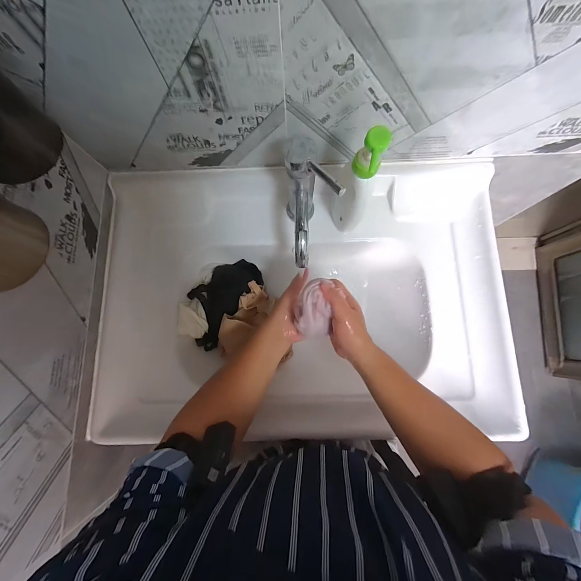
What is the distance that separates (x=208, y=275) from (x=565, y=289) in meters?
1.517

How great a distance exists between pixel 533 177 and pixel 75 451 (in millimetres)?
987

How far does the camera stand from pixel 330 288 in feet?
1.188

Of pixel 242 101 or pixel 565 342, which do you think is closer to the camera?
pixel 242 101

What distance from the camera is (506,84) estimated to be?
0.335 meters

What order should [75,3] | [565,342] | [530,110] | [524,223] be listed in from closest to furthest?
[75,3], [530,110], [565,342], [524,223]

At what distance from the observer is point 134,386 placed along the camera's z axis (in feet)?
1.551

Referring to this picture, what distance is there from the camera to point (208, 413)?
1.126 ft

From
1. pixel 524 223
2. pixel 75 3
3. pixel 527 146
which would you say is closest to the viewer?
pixel 75 3

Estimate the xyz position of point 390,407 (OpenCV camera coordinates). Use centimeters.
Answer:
(12.8, 15.0, 33.4)

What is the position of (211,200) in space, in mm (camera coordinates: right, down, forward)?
(-156, -177, 512)

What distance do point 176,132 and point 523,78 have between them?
476mm

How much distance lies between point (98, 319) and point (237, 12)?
0.476 m

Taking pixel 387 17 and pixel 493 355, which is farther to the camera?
pixel 493 355

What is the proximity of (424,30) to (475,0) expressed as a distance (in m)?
0.043

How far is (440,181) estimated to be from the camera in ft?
1.634

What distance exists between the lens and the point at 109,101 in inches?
14.09

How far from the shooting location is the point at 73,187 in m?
0.415

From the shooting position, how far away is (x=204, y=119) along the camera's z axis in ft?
1.228

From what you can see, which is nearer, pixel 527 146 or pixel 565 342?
pixel 527 146

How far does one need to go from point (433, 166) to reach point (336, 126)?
0.223 metres

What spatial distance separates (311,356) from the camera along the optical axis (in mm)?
570

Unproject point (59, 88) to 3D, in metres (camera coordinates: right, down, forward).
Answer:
(-0.293, -0.256, 0.330)
